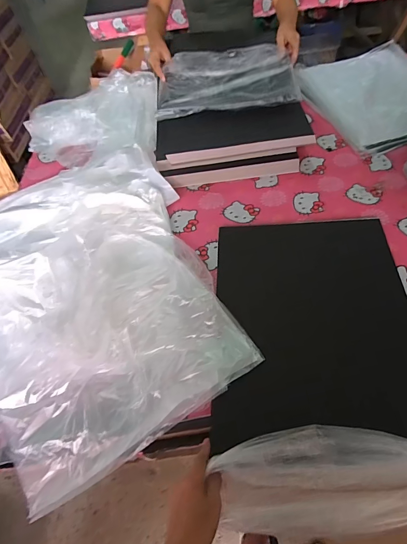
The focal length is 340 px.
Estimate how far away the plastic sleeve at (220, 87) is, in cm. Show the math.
Edges: (159, 88), (293, 69)
Physical span ≈ 38.4 cm
Apparent span = √((293 − 159)² + (88 − 69)²) = 135 px
Distance = focal length × physical span ÷ apparent span = 340 × 38.4 ÷ 135 = 96.7 cm
